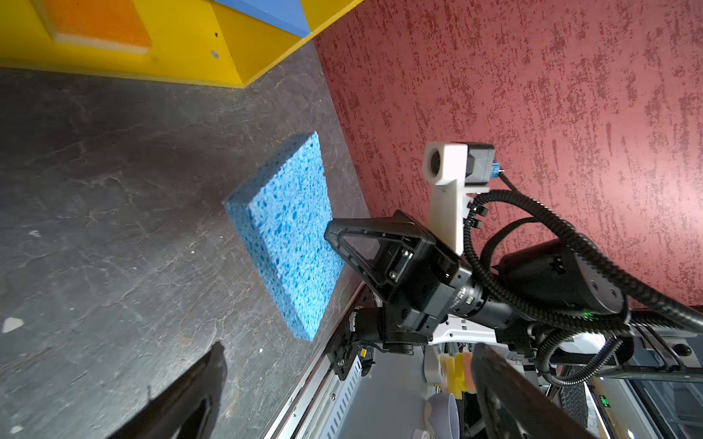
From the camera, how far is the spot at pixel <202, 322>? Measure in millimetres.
271 millimetres, roughly.
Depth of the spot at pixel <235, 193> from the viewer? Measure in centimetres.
Estimated at 12.6 centimetres.
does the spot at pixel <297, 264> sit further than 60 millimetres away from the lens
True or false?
True
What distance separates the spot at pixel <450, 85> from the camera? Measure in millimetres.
The depth is 580 millimetres.
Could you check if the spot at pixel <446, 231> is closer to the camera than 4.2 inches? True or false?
False
